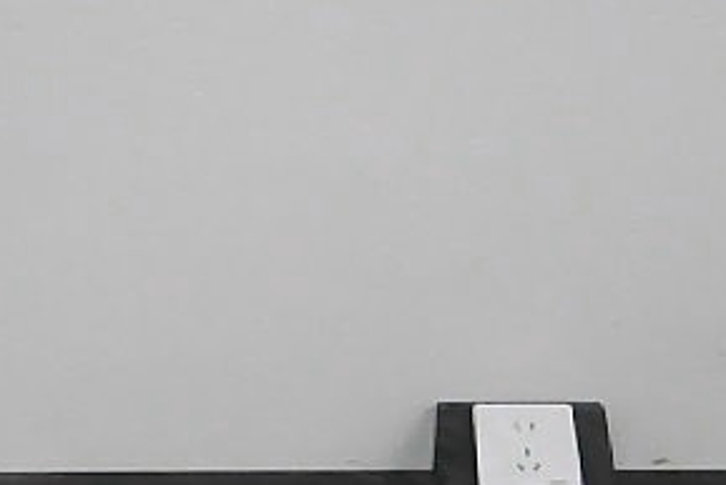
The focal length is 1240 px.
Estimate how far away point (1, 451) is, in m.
1.091
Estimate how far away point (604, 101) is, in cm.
97.4
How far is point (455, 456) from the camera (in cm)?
103.6
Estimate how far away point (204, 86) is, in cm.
96.5
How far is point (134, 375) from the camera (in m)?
1.063
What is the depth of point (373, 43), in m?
0.949
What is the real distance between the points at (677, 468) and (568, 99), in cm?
34.5
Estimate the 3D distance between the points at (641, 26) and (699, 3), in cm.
4.6
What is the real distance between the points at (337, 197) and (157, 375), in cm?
22.2
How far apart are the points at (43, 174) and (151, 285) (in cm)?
12.3
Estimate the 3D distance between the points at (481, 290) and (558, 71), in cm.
18.6
